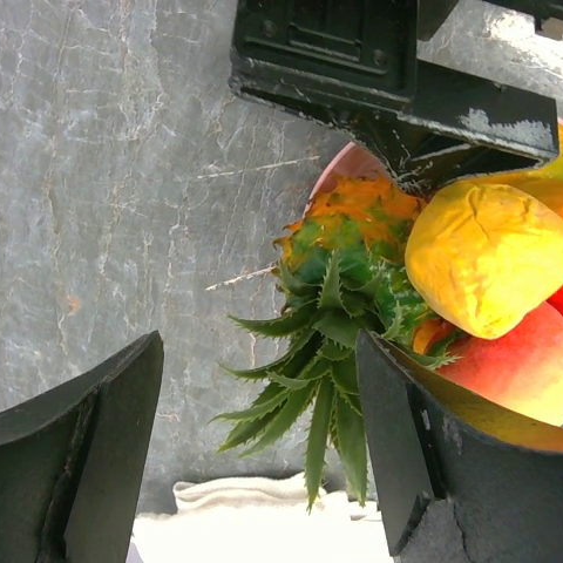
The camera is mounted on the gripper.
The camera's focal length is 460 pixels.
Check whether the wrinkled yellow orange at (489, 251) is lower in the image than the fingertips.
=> No
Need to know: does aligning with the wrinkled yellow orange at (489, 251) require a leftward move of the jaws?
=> No
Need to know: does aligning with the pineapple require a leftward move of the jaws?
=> No
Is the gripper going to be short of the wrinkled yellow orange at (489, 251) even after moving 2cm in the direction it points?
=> Yes
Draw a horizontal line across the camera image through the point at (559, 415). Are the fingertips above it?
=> Yes
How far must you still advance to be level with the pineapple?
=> 6.7cm
